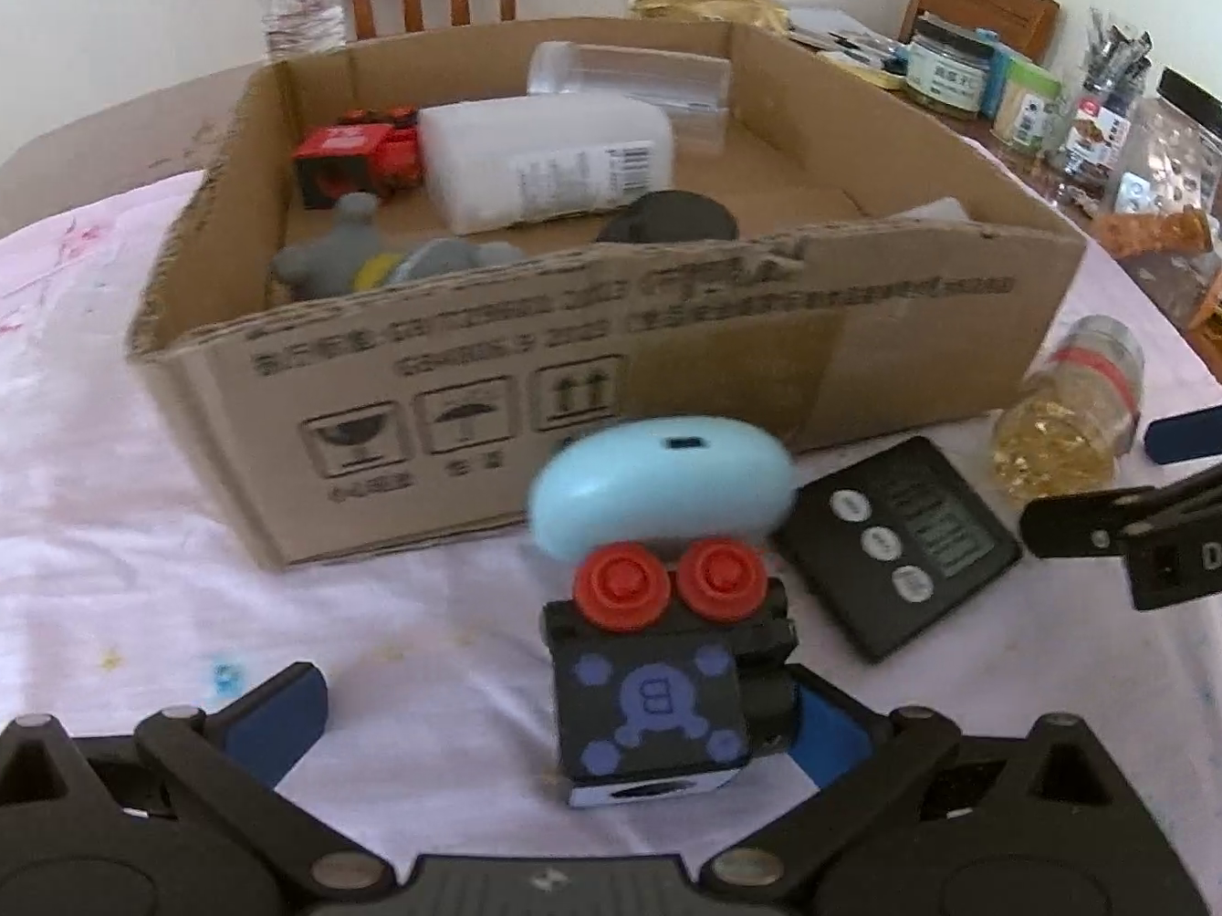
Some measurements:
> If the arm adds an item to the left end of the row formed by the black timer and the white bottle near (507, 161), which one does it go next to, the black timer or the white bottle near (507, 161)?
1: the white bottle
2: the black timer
1
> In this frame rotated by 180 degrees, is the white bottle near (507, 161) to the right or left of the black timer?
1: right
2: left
1
